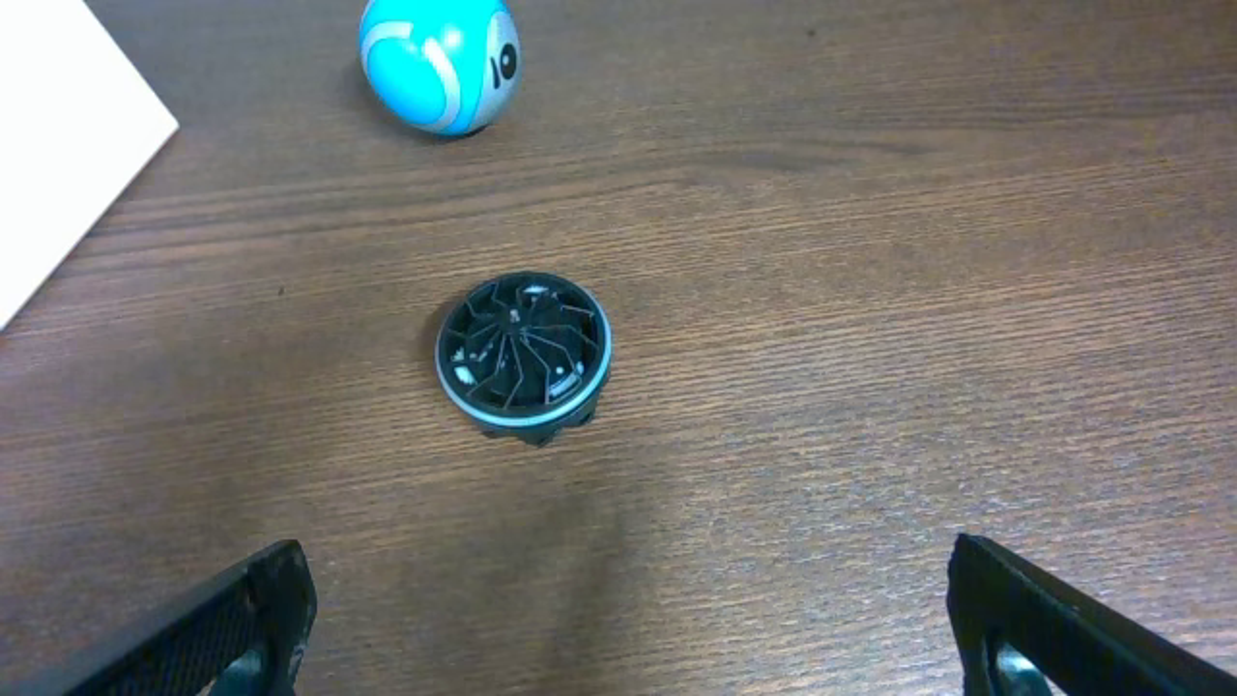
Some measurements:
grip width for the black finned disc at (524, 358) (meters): 0.053
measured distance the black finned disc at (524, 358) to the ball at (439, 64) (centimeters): 11.6
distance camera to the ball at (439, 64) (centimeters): 22.2
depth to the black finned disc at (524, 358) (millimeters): 184
